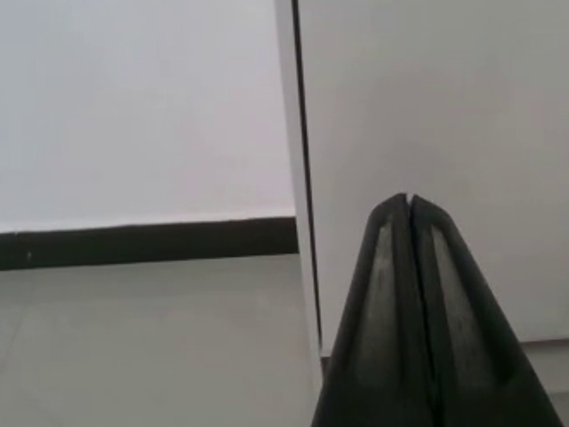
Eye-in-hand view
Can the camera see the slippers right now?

no

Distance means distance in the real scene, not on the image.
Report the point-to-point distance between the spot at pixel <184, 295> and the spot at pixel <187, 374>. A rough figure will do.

~5 inches

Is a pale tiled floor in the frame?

yes

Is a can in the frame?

no

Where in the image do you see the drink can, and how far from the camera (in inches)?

no drink can in this image

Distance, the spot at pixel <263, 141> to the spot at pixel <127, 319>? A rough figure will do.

~13 inches

